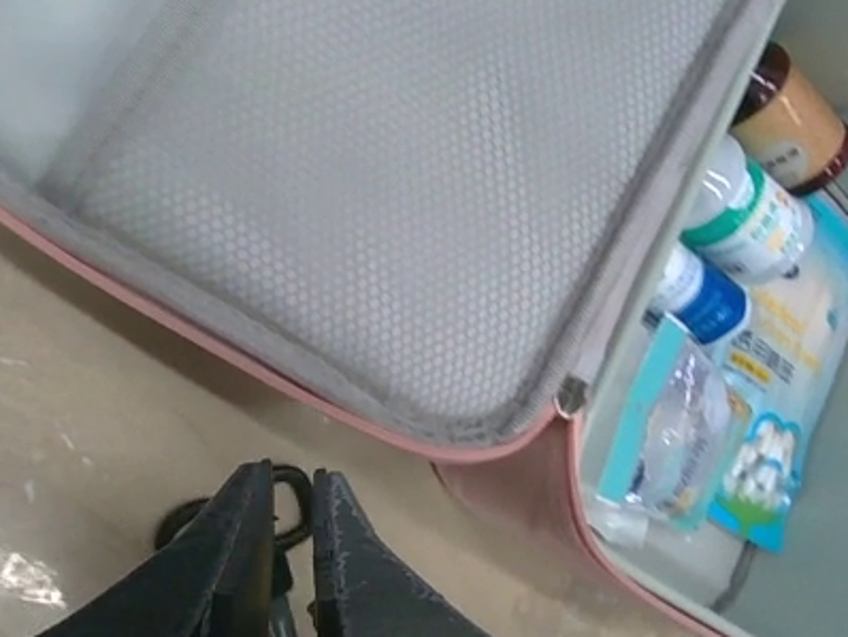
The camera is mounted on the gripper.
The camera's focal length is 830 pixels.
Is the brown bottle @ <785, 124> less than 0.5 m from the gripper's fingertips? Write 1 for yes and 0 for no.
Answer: 1
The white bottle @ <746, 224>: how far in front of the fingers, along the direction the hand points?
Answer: about 18.8 cm
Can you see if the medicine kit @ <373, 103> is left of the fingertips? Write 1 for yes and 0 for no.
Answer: 0
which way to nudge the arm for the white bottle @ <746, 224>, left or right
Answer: right
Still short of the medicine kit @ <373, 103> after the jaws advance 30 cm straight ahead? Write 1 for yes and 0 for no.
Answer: 0
